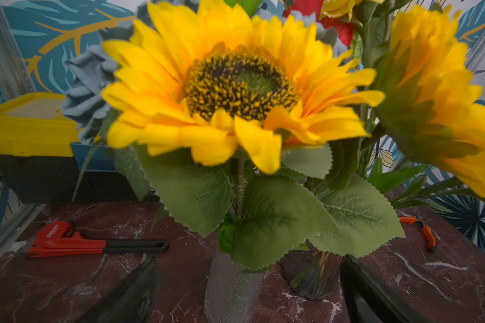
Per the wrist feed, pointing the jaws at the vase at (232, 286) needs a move down.
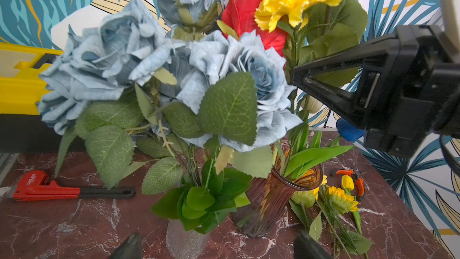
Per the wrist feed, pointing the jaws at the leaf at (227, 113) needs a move up.
